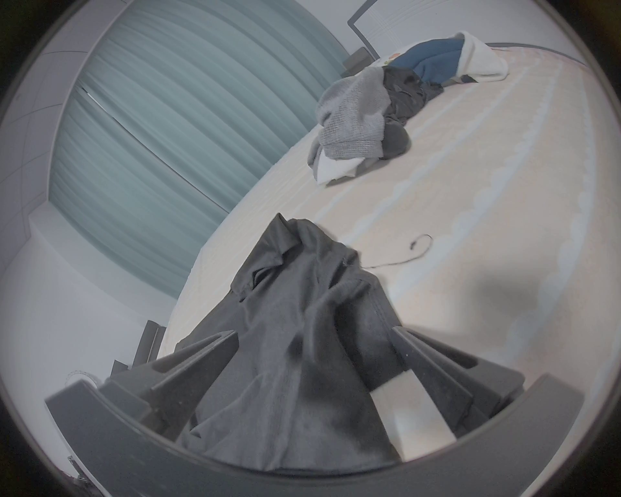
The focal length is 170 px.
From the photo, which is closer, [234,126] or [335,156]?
[335,156]

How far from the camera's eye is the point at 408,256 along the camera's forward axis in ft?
0.368

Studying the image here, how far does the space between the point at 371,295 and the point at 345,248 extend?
2.07 inches

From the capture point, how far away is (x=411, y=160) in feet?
0.535

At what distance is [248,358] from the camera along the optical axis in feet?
0.514

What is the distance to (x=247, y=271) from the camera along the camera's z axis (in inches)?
9.11

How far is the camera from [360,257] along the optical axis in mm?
142

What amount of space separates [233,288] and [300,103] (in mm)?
1425

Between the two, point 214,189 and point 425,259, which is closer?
point 425,259

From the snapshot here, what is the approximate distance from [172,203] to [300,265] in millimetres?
1728

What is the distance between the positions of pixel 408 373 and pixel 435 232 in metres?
0.096

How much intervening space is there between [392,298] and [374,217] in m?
0.083

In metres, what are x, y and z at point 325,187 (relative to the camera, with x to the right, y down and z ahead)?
(0.025, -0.102, 0.265)

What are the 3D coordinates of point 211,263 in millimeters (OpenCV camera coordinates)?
(-378, 54, 583)

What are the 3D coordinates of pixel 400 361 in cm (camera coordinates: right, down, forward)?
(5.2, 6.5, 7.9)

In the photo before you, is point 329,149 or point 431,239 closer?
point 431,239

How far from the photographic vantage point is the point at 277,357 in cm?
13.1

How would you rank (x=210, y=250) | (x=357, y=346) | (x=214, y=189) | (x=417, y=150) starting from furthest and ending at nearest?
(x=214, y=189) > (x=210, y=250) > (x=417, y=150) > (x=357, y=346)

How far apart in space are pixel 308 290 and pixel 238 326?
4.77 inches

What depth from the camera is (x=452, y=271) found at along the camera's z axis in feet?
0.277

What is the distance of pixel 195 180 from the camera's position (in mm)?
1203

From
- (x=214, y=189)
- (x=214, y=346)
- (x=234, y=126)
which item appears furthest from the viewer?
(x=214, y=189)

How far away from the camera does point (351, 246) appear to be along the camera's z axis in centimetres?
15.6
